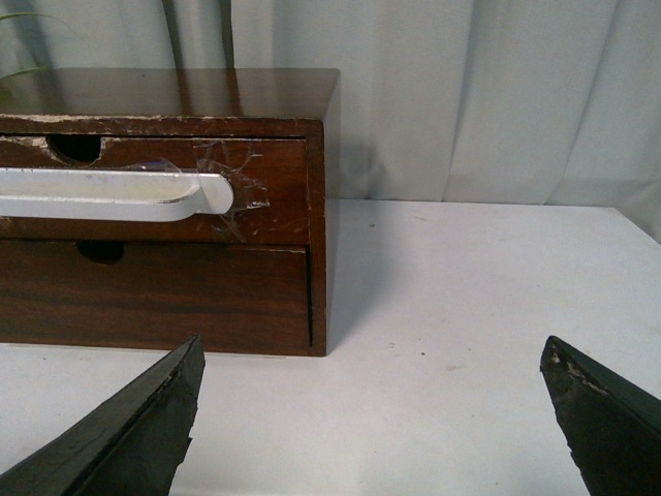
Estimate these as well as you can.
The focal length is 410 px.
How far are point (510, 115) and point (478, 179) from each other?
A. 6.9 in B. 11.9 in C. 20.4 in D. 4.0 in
D.
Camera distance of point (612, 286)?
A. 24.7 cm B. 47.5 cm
B.
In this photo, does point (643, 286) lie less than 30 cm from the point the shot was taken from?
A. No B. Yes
A.
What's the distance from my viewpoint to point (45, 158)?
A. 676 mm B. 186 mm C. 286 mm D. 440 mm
C.
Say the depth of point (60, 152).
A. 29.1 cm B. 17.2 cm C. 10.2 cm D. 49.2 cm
A.
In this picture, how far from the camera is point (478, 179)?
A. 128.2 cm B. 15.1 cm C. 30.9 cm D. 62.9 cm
D.
